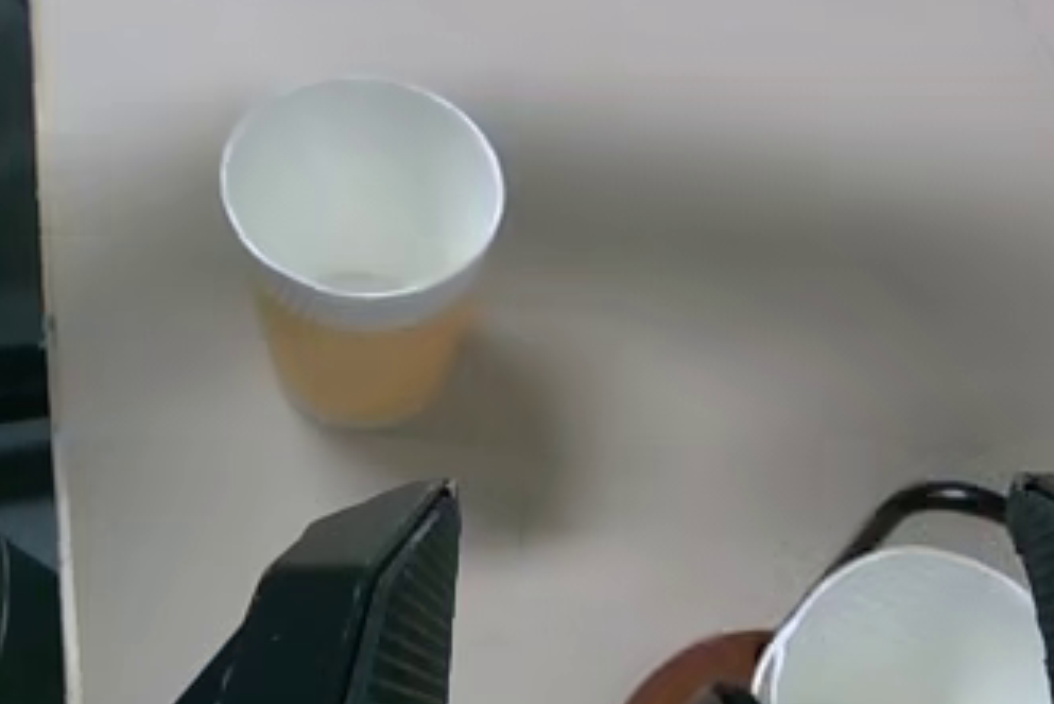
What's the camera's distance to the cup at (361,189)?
37.2 centimetres from the camera.
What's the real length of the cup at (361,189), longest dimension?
It measures roughly 10.0 centimetres.
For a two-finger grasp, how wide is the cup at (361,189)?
6.8 centimetres
